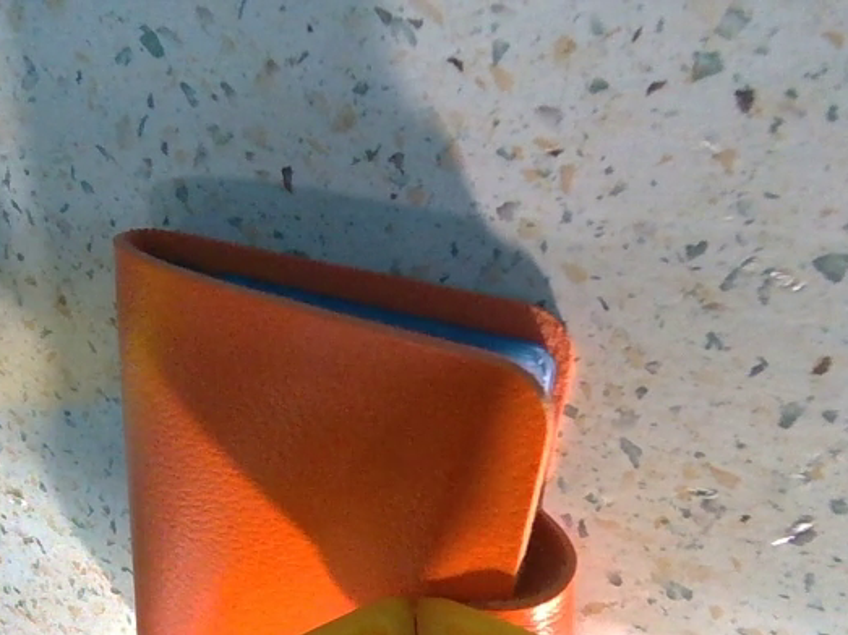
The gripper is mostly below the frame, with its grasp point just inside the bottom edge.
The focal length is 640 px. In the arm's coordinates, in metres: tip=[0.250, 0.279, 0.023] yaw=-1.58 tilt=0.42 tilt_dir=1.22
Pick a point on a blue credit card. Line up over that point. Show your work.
Blue credit card: pixel (527, 355)
Spot straight below the gripper: (452, 576)
Gap right in the picture ~ 0.012 m
Gap up in the picture ~ 0.040 m
Picture right, in the arm's axes = (cos(yaw), sin(yaw)) = (cos(-1.58), sin(-1.58)) = (-0.009, -1.000)
Picture up, in the arm's axes = (-sin(yaw), cos(yaw)) = (1.000, -0.009)
Move = gap right * picture right + gap up * picture up = 0.012 * (-0.009, -1.000) + 0.040 * (1.000, -0.009) = (0.040, -0.012) m
Target = tip + move = (0.250, 0.279) + (0.040, -0.012) = (0.290, 0.267) m
Length of the move = sqrt(0.040**2 + (-0.012)**2) = 0.042 m
Lined up before the move (within 0.02 m)? 0.042 >= 0.02, so no
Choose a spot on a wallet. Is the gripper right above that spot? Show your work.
Wallet: pixel (339, 428)
Spot straight below the gripper: (452, 576)
Gap right in the picture ~ -0.012 m
Gap up in the picture ~ 0.030 m
Picture right, in the arm's axes = (cos(yaw), sin(yaw)) = (cos(-1.58), sin(-1.58)) = (-0.009, -1.000)
Picture up, in the arm's axes = (-sin(yaw), cos(yaw)) = (1.000, -0.009)
Move = gap right * picture right + gap up * picture up = -0.012 * (-0.009, -1.000) + 0.030 * (1.000, -0.009) = (0.030, 0.012) m
Target = tip + move = (0.250, 0.279) + (0.030, 0.012) = (0.280, 0.291) m
Length of the move = sqrt(0.030**2 + 0.012**2) = 0.032 m
Lined up (within 0.02 m)? 0.032 >= 0.02, so no
